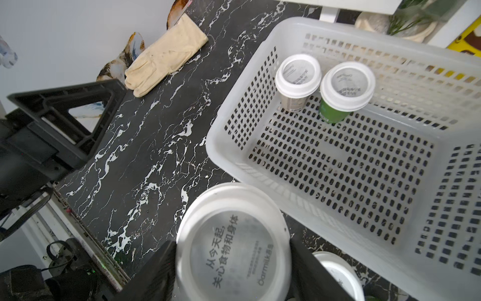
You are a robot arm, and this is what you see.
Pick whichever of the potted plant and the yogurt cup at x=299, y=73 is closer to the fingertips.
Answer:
The yogurt cup.
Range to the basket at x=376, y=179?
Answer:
Around 10.8 in.
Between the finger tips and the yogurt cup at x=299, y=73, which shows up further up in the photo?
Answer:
The yogurt cup at x=299, y=73.
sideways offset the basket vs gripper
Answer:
9.2 in to the right.
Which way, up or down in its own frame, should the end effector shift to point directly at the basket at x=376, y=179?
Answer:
Down.
